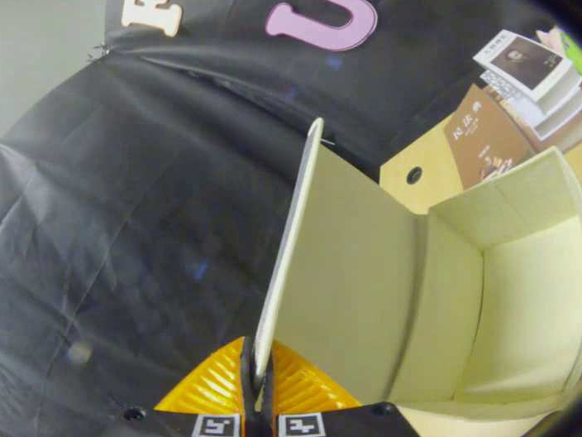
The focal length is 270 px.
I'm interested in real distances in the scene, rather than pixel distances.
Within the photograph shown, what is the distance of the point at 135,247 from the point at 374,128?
34.57 inches

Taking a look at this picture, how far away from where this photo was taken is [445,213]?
0.297m

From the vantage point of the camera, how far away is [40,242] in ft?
1.716

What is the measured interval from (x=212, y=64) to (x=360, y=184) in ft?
3.078

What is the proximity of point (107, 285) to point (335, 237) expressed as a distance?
0.649 metres

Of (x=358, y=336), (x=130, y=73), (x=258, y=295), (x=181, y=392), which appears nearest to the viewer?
(x=181, y=392)

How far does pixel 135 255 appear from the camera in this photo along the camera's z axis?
62.5 cm

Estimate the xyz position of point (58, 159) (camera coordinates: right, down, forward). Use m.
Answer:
(-0.737, -0.240, 0.616)

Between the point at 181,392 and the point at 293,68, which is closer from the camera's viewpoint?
the point at 181,392

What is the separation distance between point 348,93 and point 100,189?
0.855m

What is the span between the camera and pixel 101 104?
732 mm

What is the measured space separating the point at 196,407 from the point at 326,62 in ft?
3.134

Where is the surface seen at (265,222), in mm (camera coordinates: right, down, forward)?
(-73, 12, 789)

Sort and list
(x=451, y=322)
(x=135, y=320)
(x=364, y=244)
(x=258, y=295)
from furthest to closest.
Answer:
(x=258, y=295) → (x=135, y=320) → (x=451, y=322) → (x=364, y=244)

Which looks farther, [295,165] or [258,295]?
[295,165]

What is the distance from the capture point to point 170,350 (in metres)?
0.566

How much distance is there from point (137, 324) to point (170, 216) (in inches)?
13.75

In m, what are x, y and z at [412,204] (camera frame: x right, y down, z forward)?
(0.304, -0.045, 0.633)

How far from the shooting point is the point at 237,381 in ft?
0.290

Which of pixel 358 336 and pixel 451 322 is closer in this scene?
pixel 358 336

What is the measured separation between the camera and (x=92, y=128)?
692 millimetres

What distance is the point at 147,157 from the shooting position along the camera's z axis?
0.730m

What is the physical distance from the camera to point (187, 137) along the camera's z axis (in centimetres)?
79.6
